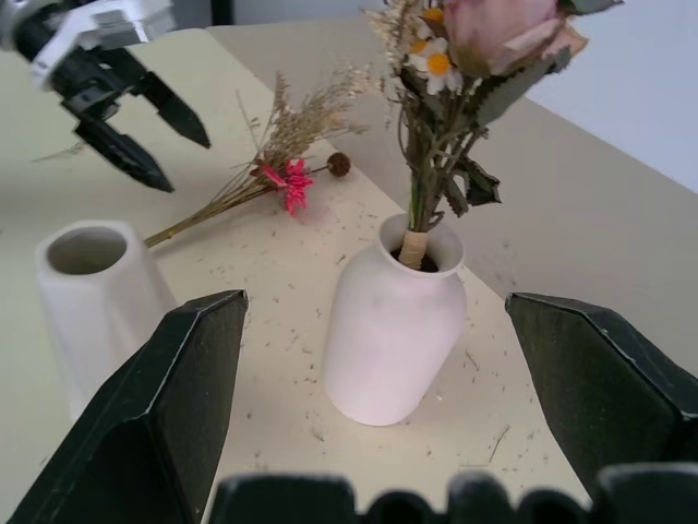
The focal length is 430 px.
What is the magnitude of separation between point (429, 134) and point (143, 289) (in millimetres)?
141

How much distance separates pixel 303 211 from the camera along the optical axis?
443mm

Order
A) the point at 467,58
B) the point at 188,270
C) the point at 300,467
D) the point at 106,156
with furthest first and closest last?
the point at 188,270 > the point at 106,156 > the point at 300,467 > the point at 467,58

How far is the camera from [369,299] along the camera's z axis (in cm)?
22.9

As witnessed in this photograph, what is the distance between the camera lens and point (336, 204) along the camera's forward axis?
0.461 metres

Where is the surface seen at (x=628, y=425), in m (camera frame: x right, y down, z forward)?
(0.043, 0.025, 0.065)

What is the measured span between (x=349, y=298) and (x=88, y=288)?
12.6cm

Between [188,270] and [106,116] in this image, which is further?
[188,270]

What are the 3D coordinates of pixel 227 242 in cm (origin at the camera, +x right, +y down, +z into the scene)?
(-10.7, -1.7, 39.5)

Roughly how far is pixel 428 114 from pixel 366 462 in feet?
0.715

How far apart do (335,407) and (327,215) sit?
20.8cm

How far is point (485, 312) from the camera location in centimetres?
38.6

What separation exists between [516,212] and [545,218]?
0.036m

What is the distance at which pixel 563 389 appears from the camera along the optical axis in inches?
3.19

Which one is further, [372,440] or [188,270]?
[188,270]

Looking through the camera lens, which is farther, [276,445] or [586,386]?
[276,445]

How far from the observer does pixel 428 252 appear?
0.772 ft

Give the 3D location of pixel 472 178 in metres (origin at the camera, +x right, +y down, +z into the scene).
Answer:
(0.059, -0.038, 0.199)

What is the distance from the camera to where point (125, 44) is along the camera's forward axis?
292 millimetres

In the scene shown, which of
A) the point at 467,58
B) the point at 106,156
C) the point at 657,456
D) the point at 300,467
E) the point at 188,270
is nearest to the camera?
the point at 657,456

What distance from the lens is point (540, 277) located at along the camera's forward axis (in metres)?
0.430

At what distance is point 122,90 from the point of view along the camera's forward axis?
0.988 ft
